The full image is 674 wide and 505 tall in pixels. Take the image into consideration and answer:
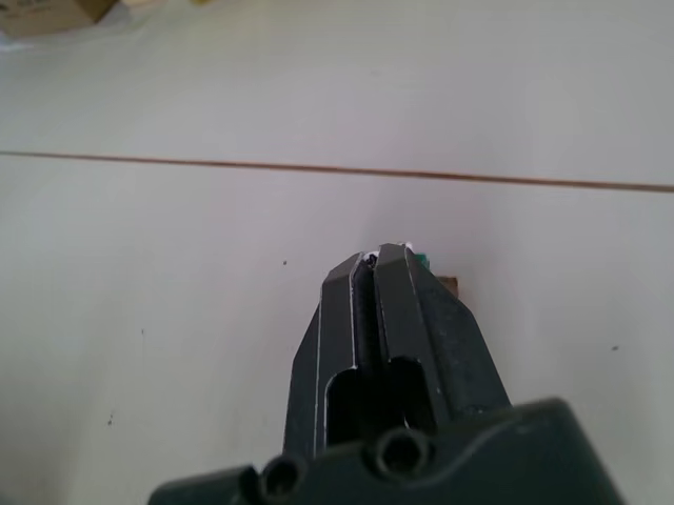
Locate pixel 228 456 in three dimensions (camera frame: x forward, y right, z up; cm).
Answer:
(11.3, -3.0, -5.7)

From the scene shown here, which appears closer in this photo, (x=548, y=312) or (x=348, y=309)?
(x=348, y=309)

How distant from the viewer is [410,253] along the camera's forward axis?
0.275 ft

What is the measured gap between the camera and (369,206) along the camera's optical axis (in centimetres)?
15.7

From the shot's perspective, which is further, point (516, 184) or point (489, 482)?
point (516, 184)

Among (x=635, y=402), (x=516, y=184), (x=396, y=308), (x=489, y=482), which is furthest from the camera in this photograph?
(x=516, y=184)

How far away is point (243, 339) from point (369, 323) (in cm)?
7.2

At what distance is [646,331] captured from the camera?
11.8 centimetres

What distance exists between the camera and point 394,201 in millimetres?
157

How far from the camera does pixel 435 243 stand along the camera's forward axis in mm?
143

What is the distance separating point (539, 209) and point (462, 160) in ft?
0.12

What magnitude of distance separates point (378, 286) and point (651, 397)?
0.09 m

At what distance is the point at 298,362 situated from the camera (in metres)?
0.07

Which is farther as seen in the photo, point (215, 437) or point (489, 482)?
point (215, 437)

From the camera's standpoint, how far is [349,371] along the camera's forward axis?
0.06 metres

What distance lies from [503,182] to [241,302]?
0.11 metres

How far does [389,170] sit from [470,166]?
1.25 inches

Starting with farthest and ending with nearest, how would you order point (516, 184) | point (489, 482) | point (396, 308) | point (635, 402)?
point (516, 184) → point (635, 402) → point (396, 308) → point (489, 482)

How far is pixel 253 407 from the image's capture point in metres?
0.12

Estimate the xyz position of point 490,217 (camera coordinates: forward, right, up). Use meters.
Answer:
(0.148, 0.055, 0.012)

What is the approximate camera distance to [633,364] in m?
0.11

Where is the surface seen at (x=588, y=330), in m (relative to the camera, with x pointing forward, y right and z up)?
(0.120, 0.074, -0.024)

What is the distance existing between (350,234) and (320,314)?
7.7 cm
